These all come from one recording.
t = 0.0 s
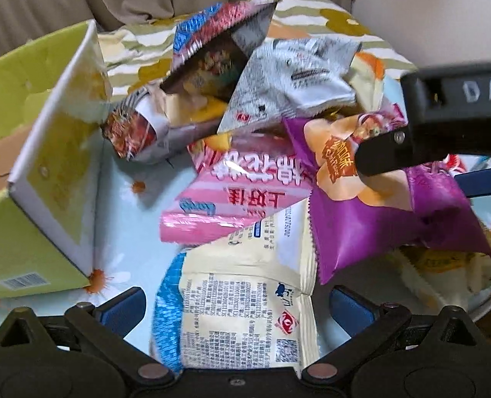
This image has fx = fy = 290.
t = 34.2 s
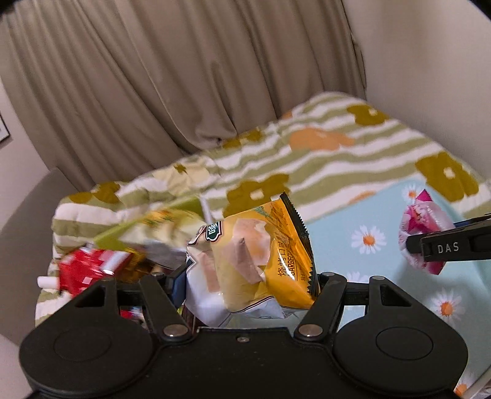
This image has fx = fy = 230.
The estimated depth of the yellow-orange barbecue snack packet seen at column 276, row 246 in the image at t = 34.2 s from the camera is 11.9 cm.
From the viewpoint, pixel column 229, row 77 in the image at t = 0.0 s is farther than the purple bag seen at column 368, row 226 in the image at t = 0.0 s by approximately 10.3 cm.
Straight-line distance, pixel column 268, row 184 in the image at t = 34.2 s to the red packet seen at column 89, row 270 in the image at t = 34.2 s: 69.4 cm.
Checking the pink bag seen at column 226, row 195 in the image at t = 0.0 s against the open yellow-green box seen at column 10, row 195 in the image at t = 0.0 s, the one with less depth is the open yellow-green box.
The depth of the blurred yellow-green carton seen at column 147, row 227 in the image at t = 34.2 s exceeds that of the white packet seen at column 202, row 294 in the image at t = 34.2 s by 13.9 cm.
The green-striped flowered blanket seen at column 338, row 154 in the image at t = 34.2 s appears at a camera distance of 77.9 cm.
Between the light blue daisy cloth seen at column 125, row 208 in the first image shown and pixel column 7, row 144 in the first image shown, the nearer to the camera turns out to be the light blue daisy cloth seen at column 125, row 208 in the first image shown.
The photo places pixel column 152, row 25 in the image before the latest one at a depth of 96.0 cm.
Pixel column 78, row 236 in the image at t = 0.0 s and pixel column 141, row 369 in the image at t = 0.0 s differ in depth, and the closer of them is pixel column 141, row 369 in the image at t = 0.0 s.
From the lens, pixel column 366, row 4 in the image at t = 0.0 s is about 110.1 cm away.
